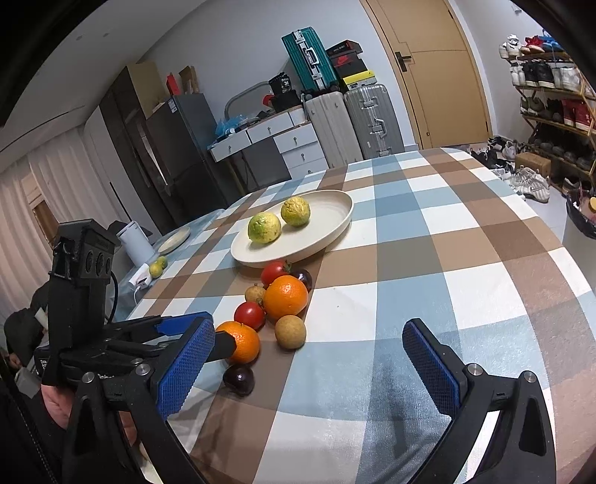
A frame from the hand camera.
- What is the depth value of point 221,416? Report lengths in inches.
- approx. 5.7in
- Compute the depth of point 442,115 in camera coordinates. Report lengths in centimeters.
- approx. 168.0cm
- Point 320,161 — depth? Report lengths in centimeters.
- approx. 179.2cm
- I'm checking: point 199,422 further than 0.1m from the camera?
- yes
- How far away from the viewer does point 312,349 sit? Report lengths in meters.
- approx. 0.176m
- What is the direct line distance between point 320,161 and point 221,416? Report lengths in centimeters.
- approx. 190.4cm
